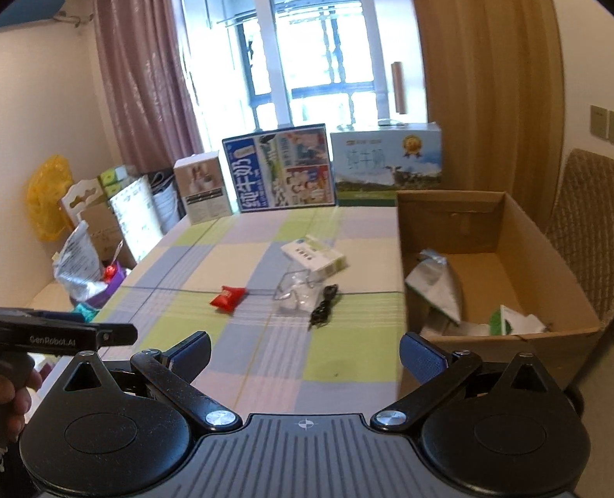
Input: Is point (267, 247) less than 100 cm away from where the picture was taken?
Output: yes
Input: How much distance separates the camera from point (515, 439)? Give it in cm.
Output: Maybe 3.9 cm.
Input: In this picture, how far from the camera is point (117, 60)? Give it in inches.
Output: About 53.9 in from the camera.
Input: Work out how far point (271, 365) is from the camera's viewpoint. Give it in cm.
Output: I'd estimate 36.7 cm.
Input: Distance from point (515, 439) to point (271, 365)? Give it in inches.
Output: I'd say 14.2 in.
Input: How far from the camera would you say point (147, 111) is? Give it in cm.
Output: The depth is 158.8 cm.
